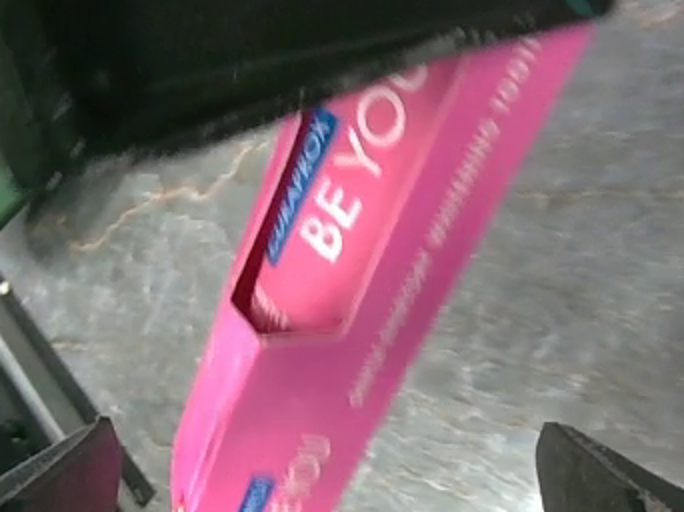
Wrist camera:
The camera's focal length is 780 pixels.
Need to know if the surface at (387, 87) is further from the camera than the surface at (119, 5).
Yep.
What's the length of the vector from the surface at (127, 303) to the surface at (29, 177) (millimeters)?
351 millimetres.
is the surface at (29, 177) more distant from the lens than the surface at (263, 169)
Nope.
Length of the straight line joining the surface at (139, 489) and the surface at (119, 5) (millimeters)?
351 millimetres.
Find the distance between the surface at (139, 489) and the camera. I need it in millimeters.
404 millimetres.
What is the distance between the camera and the surface at (125, 453) (millimeters)?
413 millimetres.
